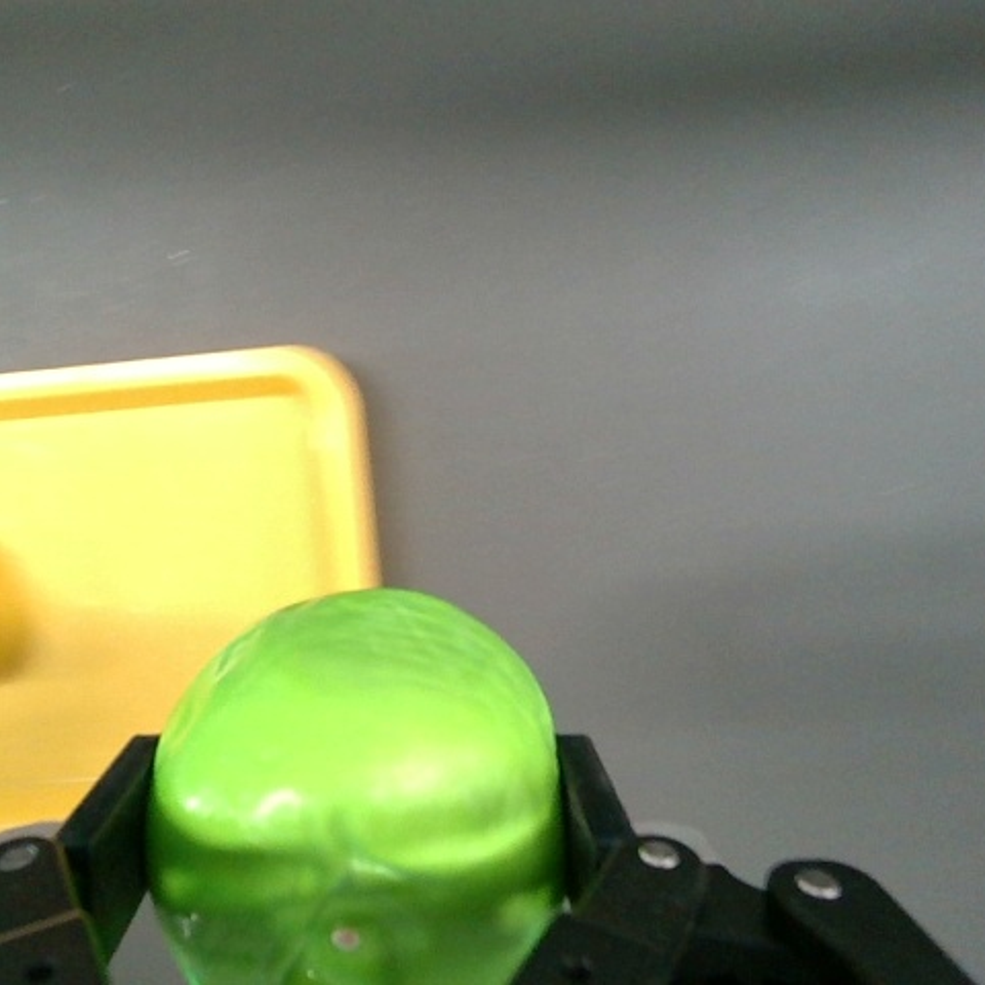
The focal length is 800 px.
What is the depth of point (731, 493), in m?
0.433
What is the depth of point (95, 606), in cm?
45.6
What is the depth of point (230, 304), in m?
0.434
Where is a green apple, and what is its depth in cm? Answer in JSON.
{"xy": [353, 830], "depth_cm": 12.5}
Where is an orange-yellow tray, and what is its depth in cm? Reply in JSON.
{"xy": [11, 559], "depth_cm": 45.5}
